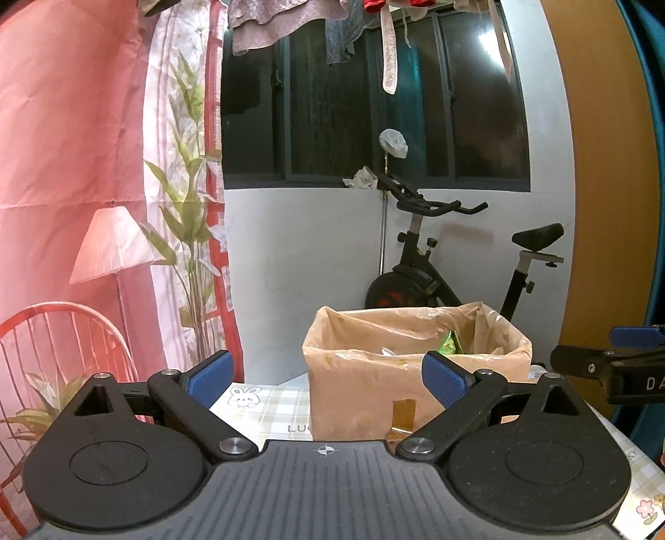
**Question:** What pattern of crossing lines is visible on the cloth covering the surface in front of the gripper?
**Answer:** Checked

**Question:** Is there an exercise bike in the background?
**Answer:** Yes, a black exercise bike stands near the wall beneath the window.

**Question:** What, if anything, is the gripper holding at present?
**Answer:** Nothing; it is empty.

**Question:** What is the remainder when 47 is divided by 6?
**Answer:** Five

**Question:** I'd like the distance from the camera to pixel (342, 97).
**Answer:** 1.75 m

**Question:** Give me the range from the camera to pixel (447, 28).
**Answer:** 1.35 m

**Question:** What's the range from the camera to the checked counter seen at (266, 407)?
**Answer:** 0.60 m

